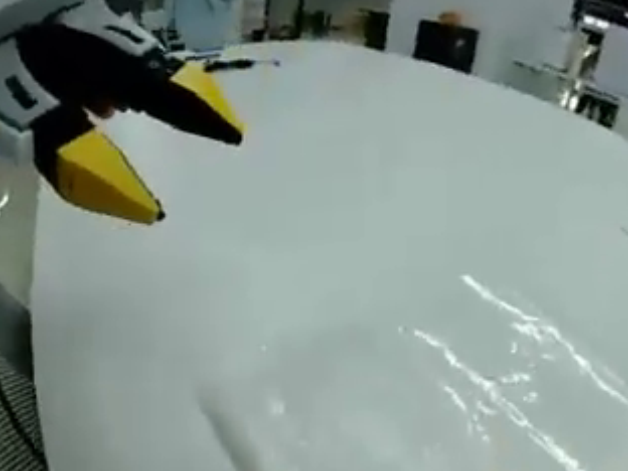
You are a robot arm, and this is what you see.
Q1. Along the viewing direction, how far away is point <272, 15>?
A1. approx. 535.4 centimetres

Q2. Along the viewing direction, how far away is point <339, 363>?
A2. approx. 24.6 centimetres

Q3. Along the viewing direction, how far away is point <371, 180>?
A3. approx. 47.0 centimetres

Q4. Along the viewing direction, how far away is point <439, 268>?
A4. approx. 33.0 centimetres

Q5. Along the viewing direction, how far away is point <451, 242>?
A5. approx. 36.3 centimetres

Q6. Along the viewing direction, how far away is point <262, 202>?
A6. approx. 41.4 centimetres

